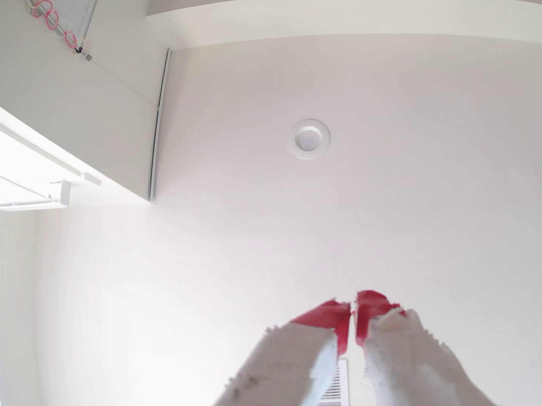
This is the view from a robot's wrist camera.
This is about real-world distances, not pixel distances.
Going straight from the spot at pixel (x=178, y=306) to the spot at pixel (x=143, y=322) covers 0.18 metres.
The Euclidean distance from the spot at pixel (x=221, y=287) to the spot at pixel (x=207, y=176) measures 0.43 metres.
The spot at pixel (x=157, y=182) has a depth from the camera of 1.83 metres.
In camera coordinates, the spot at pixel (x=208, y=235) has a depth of 1.73 metres.
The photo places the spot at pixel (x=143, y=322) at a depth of 1.71 metres.
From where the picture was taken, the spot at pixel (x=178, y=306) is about 1.69 metres away.
